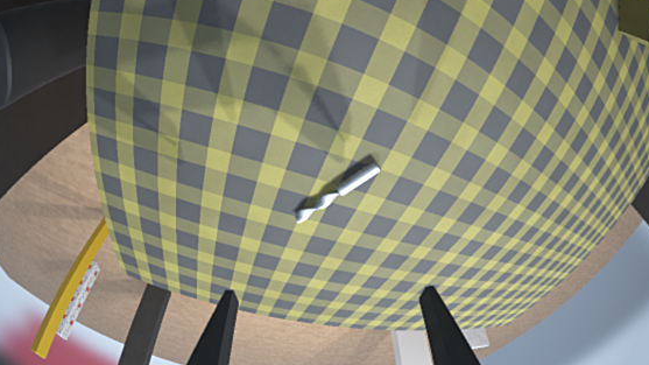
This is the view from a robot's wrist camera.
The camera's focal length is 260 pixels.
Input: What distance separates the spot at (474, 302) from the camera?
Output: 319 millimetres
Input: What is the direct line distance between the spot at (98, 262) and the spot at (579, 248)?
Output: 2452 millimetres
Input: I want to know how far the spot at (98, 262) is from the camera.
Output: 1409 millimetres
